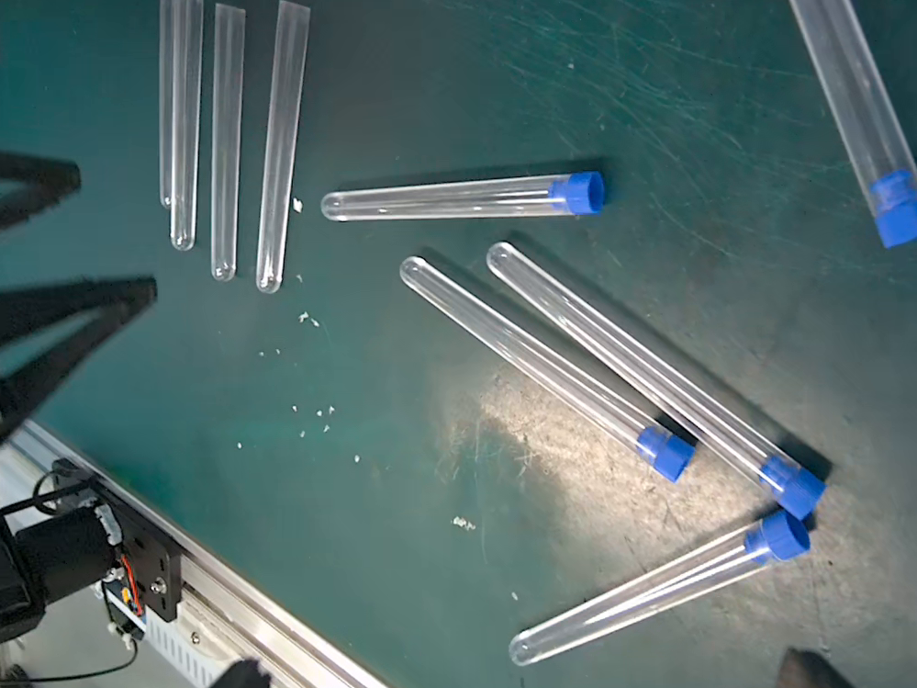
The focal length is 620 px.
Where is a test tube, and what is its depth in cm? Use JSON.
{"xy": [665, 450], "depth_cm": 24.2}
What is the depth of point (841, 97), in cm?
20.0
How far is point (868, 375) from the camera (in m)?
0.212
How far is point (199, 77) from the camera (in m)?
0.380
